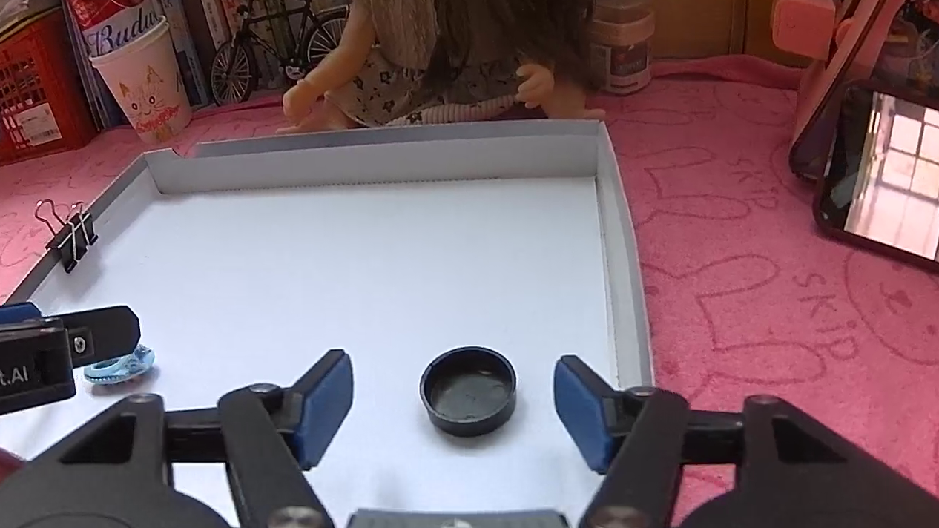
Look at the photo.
Question: Is the black round cap small enough across to fit a 20 mm opening?
Answer: Nope.

Question: How far does the binder clip at (x=71, y=232) sit from the tray at (x=627, y=276)?
Answer: The distance of the tray from the binder clip is about 295 mm.

Question: Which one is less deep in the scene, the tray or the binder clip?
Answer: Looking at the tray and the binder clip, the camera sits closer to the tray.

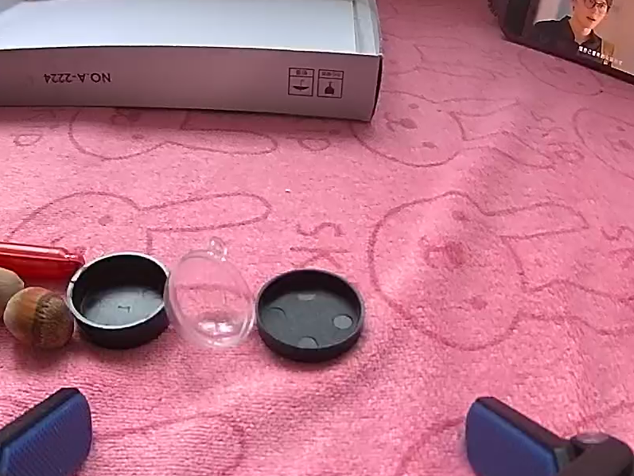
Question: Is the black lid small enough across to fit a 20 mm opening?
Answer: Nope.

Question: How far does the black cap at (x=120, y=298) sit from the white tray at (x=132, y=79)?
Answer: The distance of the white tray from the black cap is about 140 mm.

Question: Which one is less deep in the scene, the white tray or the black cap?
Answer: Looking at the white tray and the black cap, the camera sits closer to the black cap.

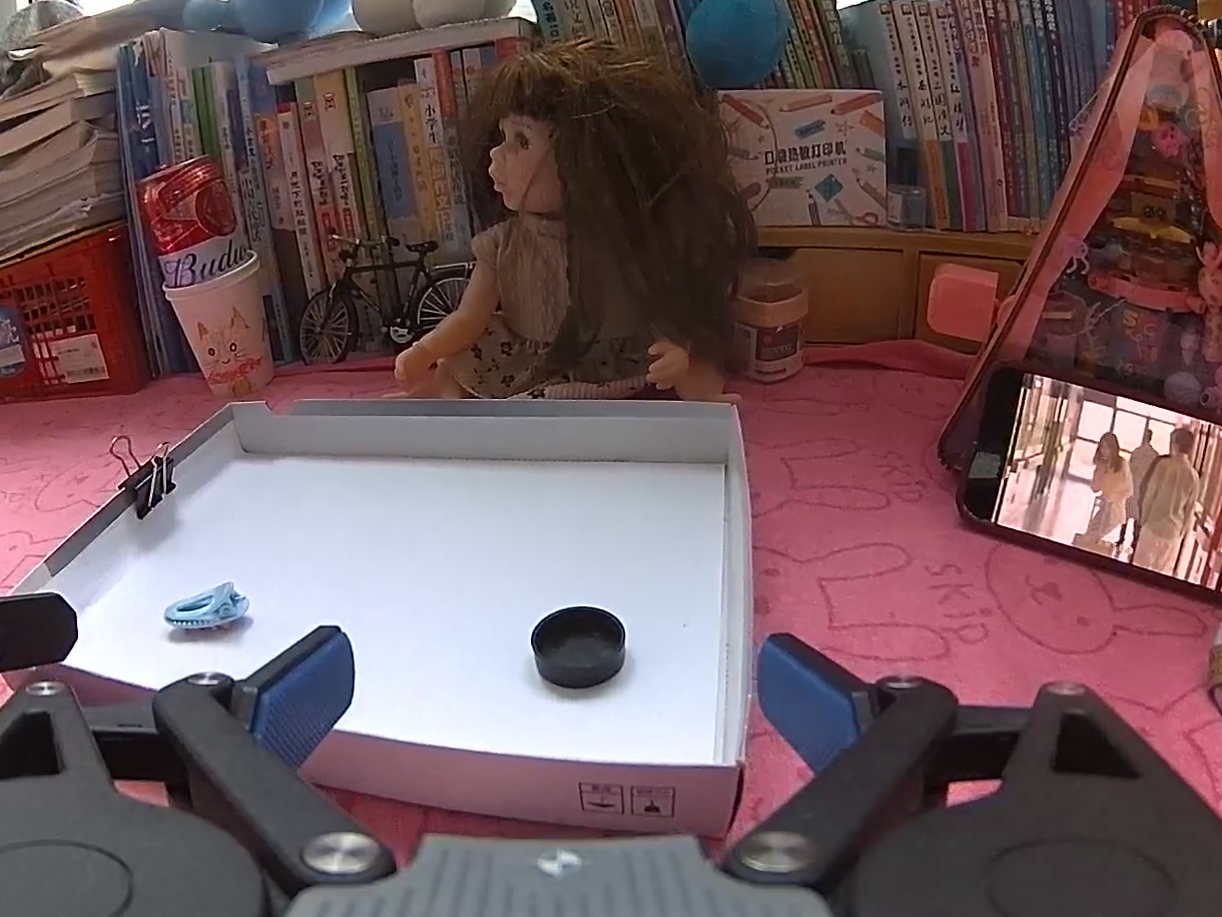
Question: How far does the light blue hair clip at (x=206, y=608) sit from the black binder clip at (x=146, y=480)?
Answer: The distance of the black binder clip at (x=146, y=480) from the light blue hair clip at (x=206, y=608) is about 108 mm.

Question: Which one is less deep in the scene, the black binder clip at (x=146, y=480) or the black round cap?
Answer: Looking at the black binder clip at (x=146, y=480) and the black round cap, the camera sits closer to the black round cap.

